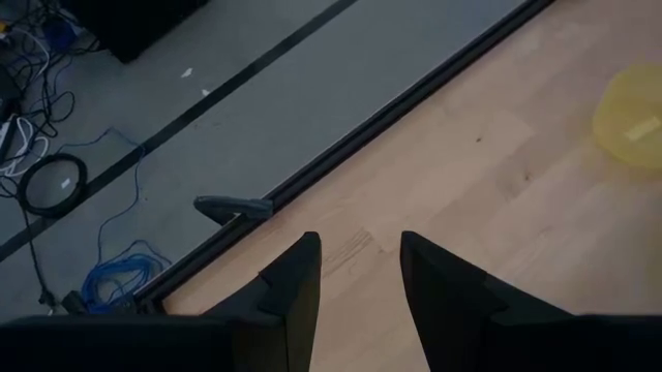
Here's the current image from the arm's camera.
* **relative depth the surface at (369, 70) wrt the surface at (464, 331):** 133.1 cm
* **closer: the surface at (579, 131) or the surface at (26, 200):** The surface at (579, 131)
* **the surface at (593, 171) camera depth:** 38.0 cm
* **the surface at (257, 261) observed depth:** 40.6 cm
